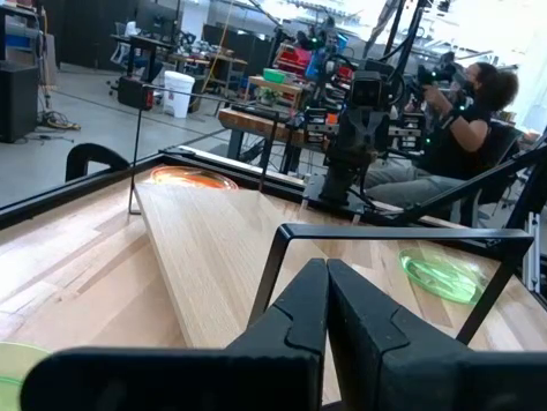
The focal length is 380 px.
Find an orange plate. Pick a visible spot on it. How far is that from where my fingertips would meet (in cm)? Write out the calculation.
Where the fingertips would meet: at (330, 276), depth ≈ 11.0 cm
Orange plate: at (173, 174), depth ≈ 72.3 cm
Ahead = object depth - fingertip depth = 72.3 - 11.0 = 61.3 cm
Right of the fingertips ≈ -24.7 cm
Down from the fingertips ≈ -9.0 cm
Straight-line distance = √(ahead² + right² + down²) = √(61.3² + (-24.7)² + (-9.0)²) = 66.7 cm
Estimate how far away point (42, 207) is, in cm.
47.6
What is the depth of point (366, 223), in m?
0.74
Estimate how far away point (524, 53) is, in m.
4.08
